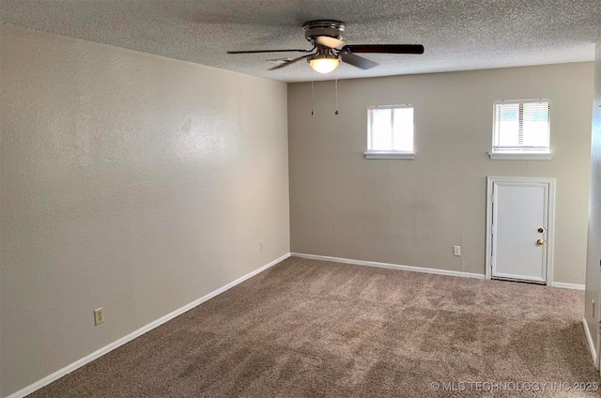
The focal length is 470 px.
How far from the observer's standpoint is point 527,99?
5059mm

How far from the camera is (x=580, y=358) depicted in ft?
11.3

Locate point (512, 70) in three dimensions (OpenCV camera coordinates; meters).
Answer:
(2.27, -1.37, 5.08)

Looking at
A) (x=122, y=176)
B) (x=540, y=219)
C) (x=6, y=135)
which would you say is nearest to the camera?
(x=6, y=135)

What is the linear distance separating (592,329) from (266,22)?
10.7 ft

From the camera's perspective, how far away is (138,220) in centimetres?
400

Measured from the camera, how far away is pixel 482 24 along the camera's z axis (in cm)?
312

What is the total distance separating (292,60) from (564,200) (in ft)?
11.6

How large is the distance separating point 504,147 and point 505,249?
1.13 m

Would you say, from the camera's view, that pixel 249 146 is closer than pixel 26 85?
No

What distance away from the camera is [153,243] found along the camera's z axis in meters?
4.18

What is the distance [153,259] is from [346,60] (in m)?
2.39

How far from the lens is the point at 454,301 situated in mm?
4730

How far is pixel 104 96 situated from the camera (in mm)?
3619

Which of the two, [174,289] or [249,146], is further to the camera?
[249,146]

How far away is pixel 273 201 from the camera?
6148 mm

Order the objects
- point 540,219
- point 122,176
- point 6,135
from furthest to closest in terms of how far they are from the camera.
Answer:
point 540,219 → point 122,176 → point 6,135

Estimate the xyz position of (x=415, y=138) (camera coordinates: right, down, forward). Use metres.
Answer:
(1.37, -0.72, 5.64)

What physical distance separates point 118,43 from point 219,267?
2.48 meters

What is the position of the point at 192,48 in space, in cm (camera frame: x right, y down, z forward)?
(-86, -121, 380)

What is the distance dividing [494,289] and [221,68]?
3.71 metres

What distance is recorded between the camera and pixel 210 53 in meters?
4.04

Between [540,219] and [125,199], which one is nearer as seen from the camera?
[125,199]
